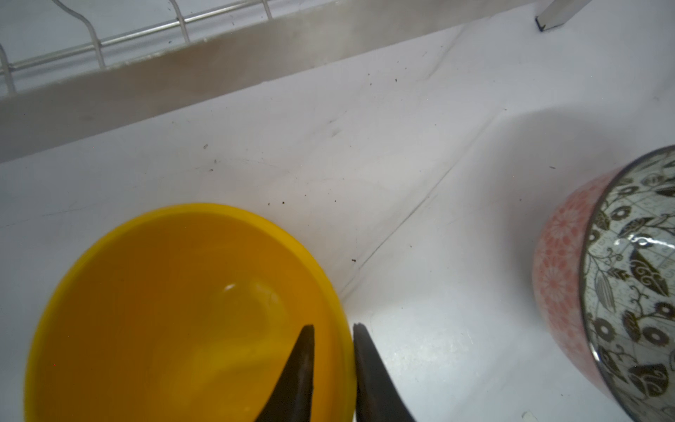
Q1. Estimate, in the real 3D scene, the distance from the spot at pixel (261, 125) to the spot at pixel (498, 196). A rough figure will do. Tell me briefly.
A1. About 16 centimeters, straight-line.

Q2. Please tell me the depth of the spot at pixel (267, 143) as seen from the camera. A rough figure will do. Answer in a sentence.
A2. It's roughly 15 centimeters from the lens.

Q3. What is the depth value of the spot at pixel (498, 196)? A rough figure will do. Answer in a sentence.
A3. It's about 15 centimeters away.

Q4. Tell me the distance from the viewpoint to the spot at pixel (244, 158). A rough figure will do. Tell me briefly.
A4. Looks like 14 centimeters.

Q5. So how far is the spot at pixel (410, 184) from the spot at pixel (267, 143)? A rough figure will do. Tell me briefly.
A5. Estimated: 9 centimeters.

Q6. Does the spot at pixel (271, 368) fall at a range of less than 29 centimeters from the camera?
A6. Yes

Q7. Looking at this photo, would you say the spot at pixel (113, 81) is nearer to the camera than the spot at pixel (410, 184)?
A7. Yes

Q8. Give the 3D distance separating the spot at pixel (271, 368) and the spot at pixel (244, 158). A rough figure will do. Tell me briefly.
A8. Estimated: 11 centimeters.

